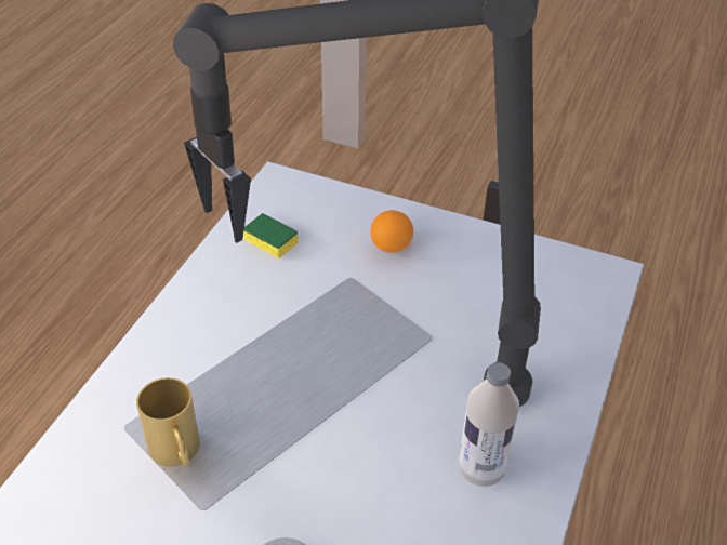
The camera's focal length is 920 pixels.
Is the sponge near (271, 235) more than 0.92 m from where the picture was taken? Return a boolean.
Answer:
True
How far does the camera sit from the surface at (328, 27)?
Answer:
Approximately 1.05 m.
How far back from the lens is the mug near (171, 431)?
Answer:
Approximately 1.28 m.
If you measured straight from the surface at (640, 529) to the mug near (171, 431) with a ruler, what would you get?
Answer:
Approximately 1.40 m.
Work out which of the surface at (640, 529) and the surface at (196, 452) is closer to the camera.
Answer:
The surface at (196, 452).
Relative to the camera, is the bottle near (489, 428) nearer than the surface at (605, 512)? Return a boolean.
Answer:
True
Compared with the surface at (524, 350), is the surface at (290, 200) closer to the camera? Return a boolean.
Answer:
False
Measure the straight-line distance from the bottle near (489, 428) to the surface at (328, 27).
Answer:
Approximately 0.56 m.
